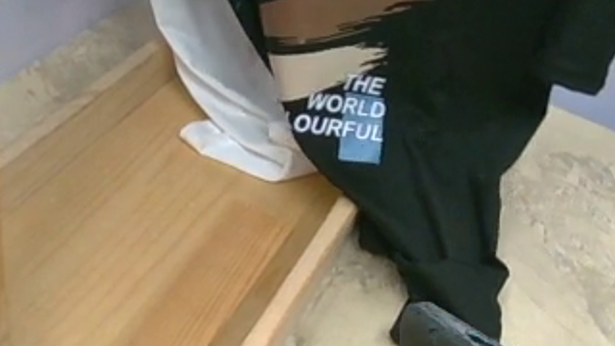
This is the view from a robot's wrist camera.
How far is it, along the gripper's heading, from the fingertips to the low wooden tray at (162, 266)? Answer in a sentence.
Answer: To be level with the low wooden tray at (162, 266), the gripper must still advance 247 mm.
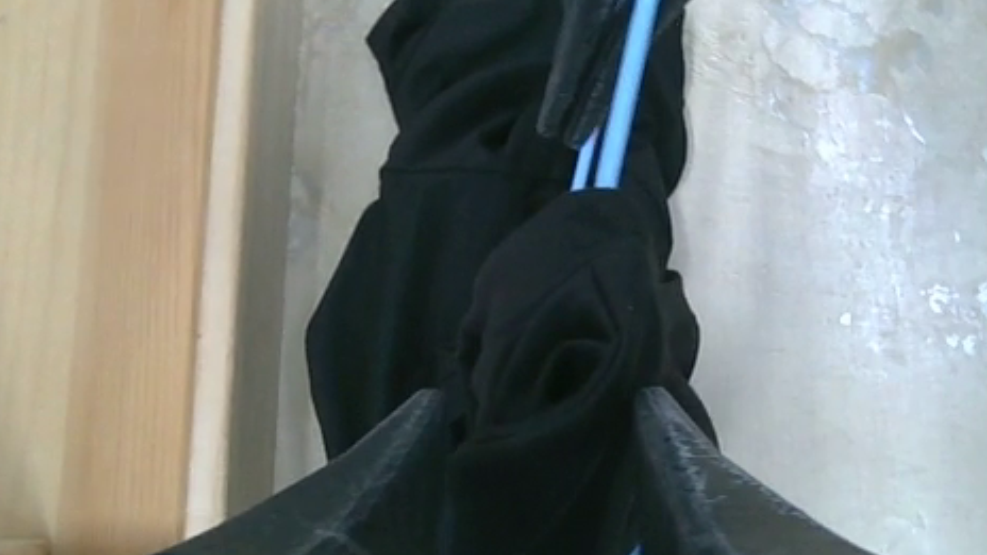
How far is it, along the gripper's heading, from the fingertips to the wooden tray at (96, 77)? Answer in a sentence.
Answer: To be level with the wooden tray at (96, 77), the gripper must still advance 256 mm.
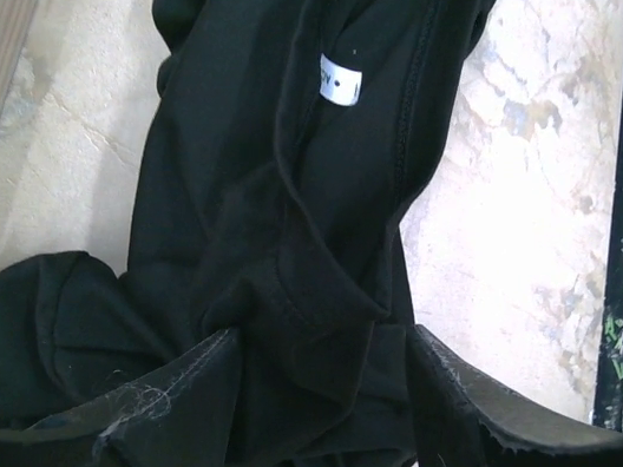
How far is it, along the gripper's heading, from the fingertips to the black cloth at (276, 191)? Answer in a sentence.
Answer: To be level with the black cloth at (276, 191), the gripper must still advance 45 mm.
